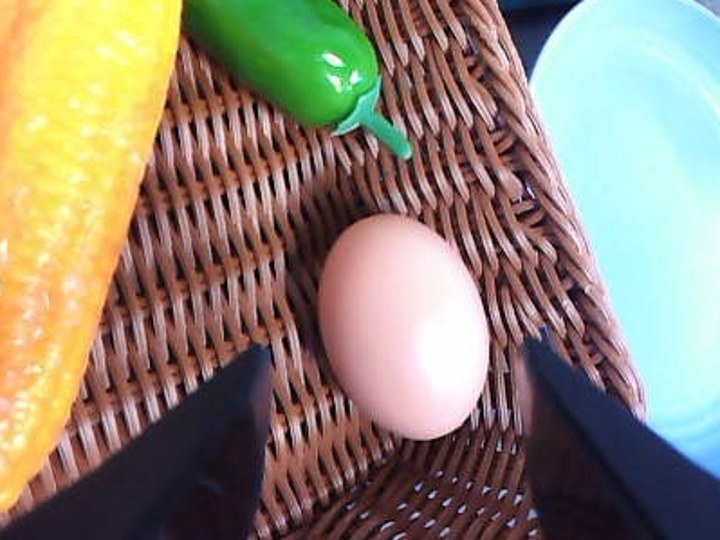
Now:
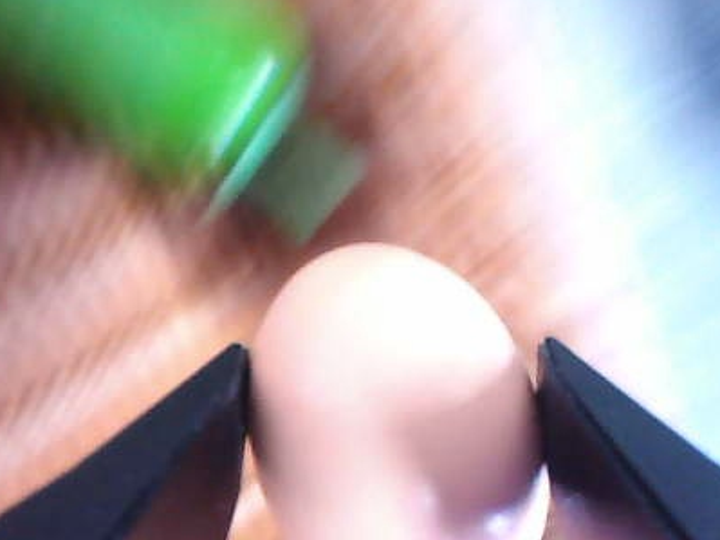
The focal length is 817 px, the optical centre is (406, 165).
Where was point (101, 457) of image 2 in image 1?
on the gripper
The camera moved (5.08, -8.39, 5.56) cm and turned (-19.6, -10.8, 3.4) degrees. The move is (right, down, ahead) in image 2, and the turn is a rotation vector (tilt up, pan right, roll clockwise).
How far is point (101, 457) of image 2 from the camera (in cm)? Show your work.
Match in image 1: it moves with the camera, so can't triangulate
Estimated depth: about 8.9 cm
